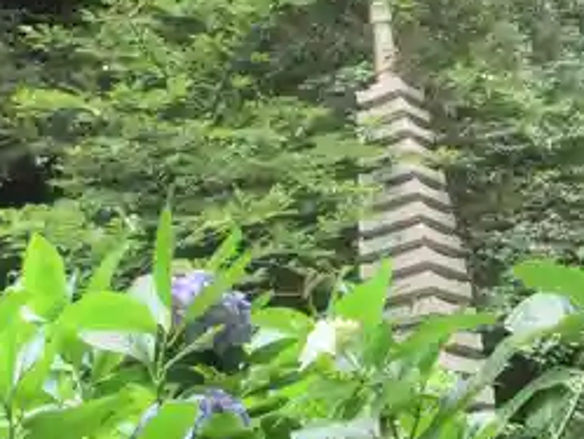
- measured depth of the green leaf seen at column 73, row 423: 1.9 metres
